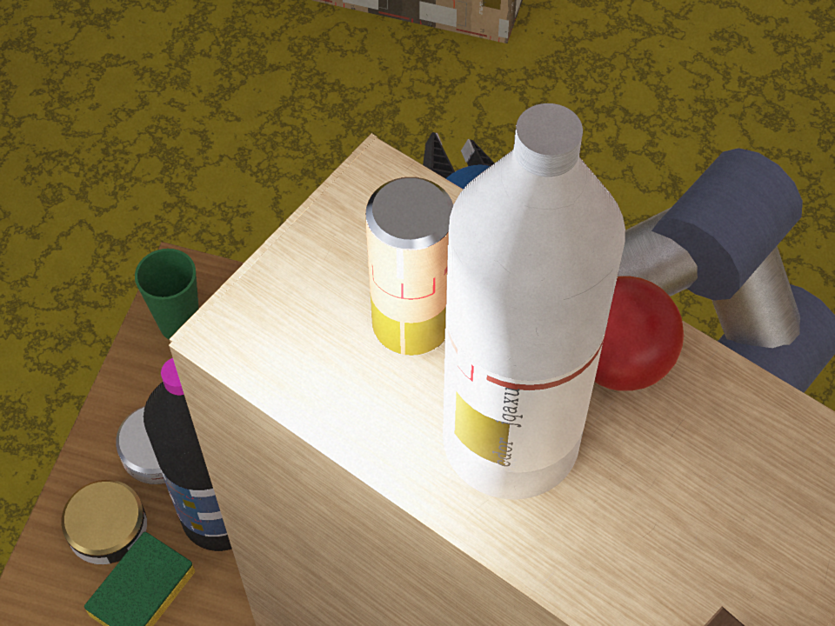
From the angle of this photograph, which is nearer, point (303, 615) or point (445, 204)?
point (445, 204)

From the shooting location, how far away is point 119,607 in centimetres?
140.2

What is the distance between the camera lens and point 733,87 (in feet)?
9.81

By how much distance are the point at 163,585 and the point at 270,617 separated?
0.453ft

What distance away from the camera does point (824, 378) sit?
261.5cm

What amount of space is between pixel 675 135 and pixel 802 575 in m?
2.17

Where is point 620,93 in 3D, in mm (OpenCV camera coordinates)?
(438, -473, 2982)

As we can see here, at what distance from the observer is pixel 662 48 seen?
3.05m

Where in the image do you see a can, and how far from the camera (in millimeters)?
(103, 521), 1442 millimeters

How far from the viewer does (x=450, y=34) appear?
3072 mm

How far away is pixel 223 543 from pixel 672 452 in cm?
68.8

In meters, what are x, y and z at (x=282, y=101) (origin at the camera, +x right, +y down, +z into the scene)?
(-0.290, -0.455, 2.973)

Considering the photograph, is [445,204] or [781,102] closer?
[445,204]

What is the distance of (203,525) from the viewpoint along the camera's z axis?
4.606 feet

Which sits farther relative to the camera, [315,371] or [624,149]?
[624,149]

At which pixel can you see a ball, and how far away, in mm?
(639,336), 850 mm

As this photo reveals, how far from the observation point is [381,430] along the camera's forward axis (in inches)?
35.13

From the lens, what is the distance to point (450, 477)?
87.5cm

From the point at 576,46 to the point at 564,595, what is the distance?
2.36 m
